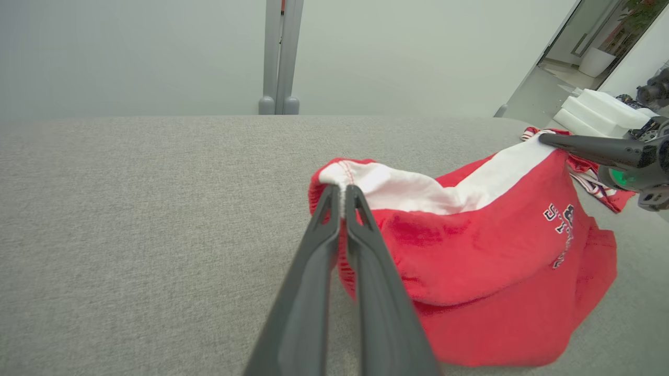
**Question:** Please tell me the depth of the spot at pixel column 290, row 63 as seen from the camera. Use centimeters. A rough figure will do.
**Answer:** Around 62 cm.

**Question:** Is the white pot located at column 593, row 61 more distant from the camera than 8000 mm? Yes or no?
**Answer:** No.

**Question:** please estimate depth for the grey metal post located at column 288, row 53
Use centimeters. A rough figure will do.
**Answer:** The grey metal post located at column 288, row 53 sits about 60 cm away.

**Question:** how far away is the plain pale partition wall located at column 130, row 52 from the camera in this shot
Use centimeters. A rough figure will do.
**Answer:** The depth is 49 cm.

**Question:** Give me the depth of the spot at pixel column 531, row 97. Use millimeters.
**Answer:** I'd say 2242 mm.

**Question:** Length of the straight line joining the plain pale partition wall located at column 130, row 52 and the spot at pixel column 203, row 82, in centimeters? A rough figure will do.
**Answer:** The distance is about 14 cm.

